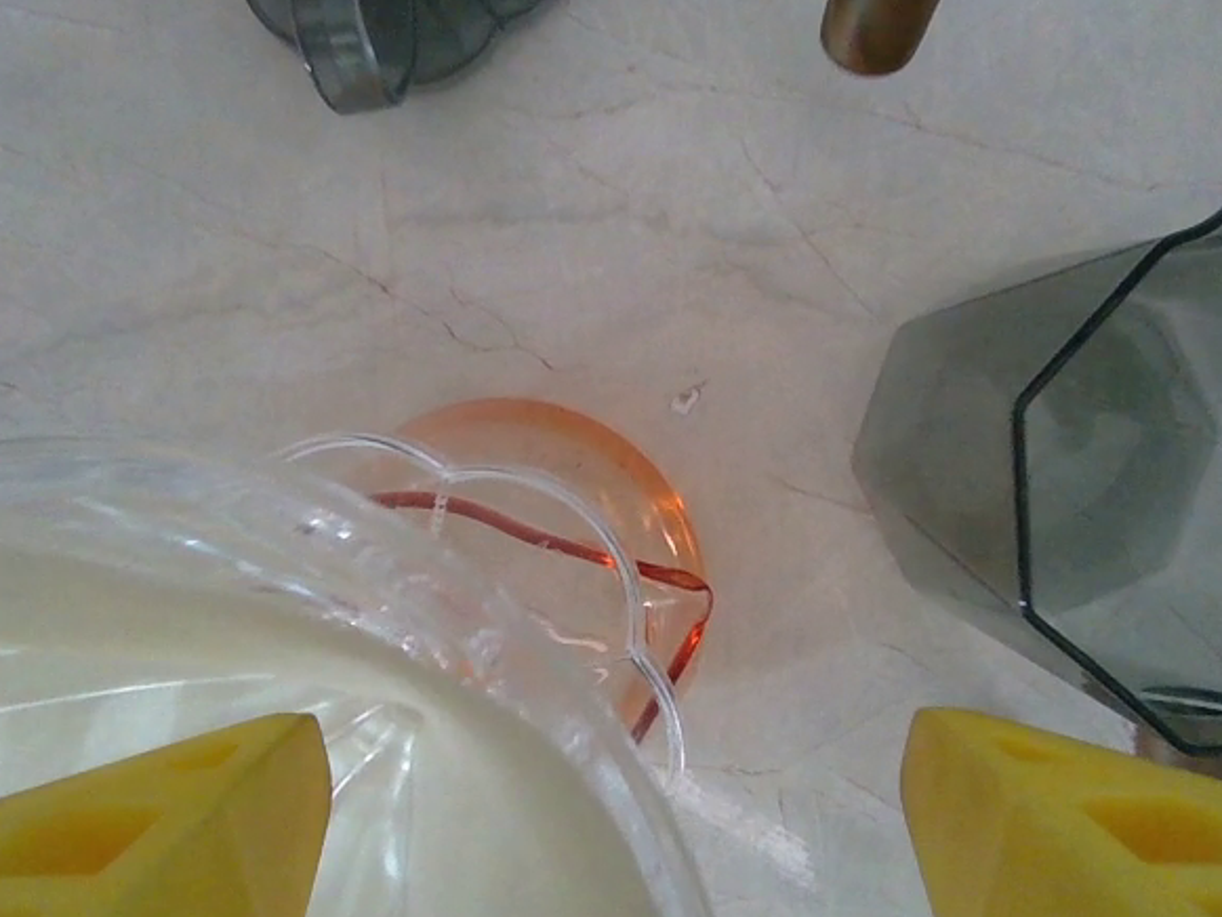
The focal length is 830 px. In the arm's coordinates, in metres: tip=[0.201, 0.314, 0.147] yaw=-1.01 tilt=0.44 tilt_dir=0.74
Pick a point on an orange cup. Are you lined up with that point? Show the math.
Orange cup: pixel (568, 465)
Going straight down, the gripper lands at: (649, 561)
Offset right in the picture ≈ -0.021 m
Offset up in the picture ≈ 0.026 m
Picture right, in the arm's axes = (cos(yaw), sin(yaw)) = (cos(-1.01), sin(-1.01)) = (0.532, -0.847)
Picture up, in the arm's axes = (-sin(yaw), cos(yaw)) = (0.847, 0.532)
Move = offset right · picture right + offset up · picture up = -0.021 · (0.532, -0.847) + 0.026 · (0.847, 0.532) = (0.011, 0.032) m
Target = tip + move = (0.201, 0.314) + (0.011, 0.032) = (0.212, 0.346) m
Distance to move = √(0.011² + 0.032²) = 0.034 m
Lined up (within 0.02 m)? 0.034 ≥ 0.02, so no
